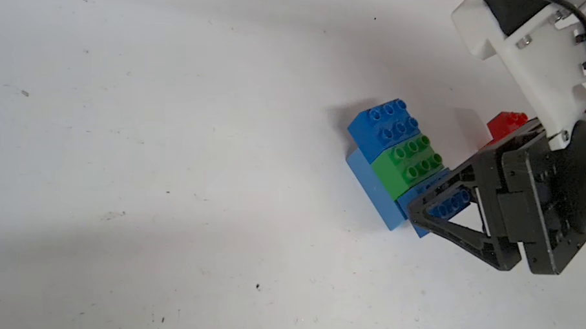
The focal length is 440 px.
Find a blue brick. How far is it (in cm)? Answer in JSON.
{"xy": [381, 126], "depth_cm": 32.4}
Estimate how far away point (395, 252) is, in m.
0.328
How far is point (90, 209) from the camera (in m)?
0.242
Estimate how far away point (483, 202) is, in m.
0.248
